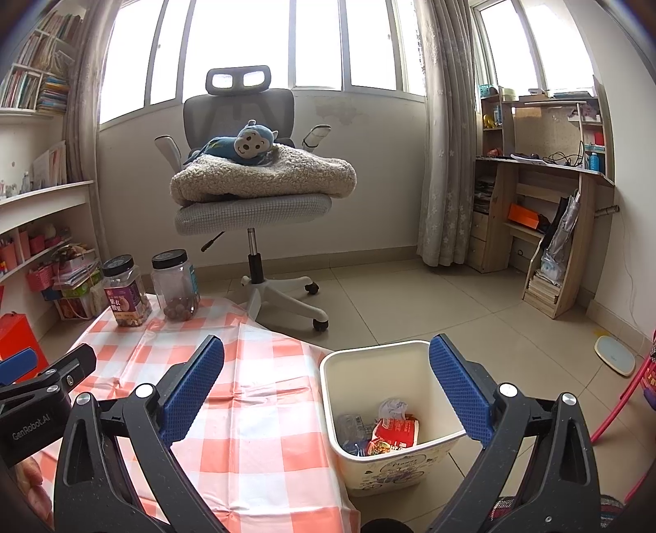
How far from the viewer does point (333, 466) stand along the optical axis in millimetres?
243

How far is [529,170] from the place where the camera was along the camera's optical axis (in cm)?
112.6

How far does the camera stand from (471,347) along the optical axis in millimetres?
796

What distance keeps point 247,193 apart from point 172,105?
3.434 feet

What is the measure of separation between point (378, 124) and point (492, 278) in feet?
3.826

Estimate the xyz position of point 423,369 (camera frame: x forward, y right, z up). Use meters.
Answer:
(0.450, 0.190, -0.202)

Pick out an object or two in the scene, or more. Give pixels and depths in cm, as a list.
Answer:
- cream bin (394, 414): 47.4 cm
- orange-and-white checked cloth (254, 427): 29.2 cm
- tiled floor (431, 304): 110.5 cm

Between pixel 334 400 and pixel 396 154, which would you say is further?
pixel 396 154

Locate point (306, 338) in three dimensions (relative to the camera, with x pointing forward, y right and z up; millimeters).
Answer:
(905, -81, -259)

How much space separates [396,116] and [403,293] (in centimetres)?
107.5

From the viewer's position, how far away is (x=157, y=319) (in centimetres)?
53.2

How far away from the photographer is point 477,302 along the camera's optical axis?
1076mm

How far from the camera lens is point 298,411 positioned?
1.057 ft

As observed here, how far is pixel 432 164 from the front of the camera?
4.027ft

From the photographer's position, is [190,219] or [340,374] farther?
[190,219]

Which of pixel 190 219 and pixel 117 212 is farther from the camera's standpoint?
pixel 117 212

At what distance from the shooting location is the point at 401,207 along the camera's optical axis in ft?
5.020

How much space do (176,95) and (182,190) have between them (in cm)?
99.2
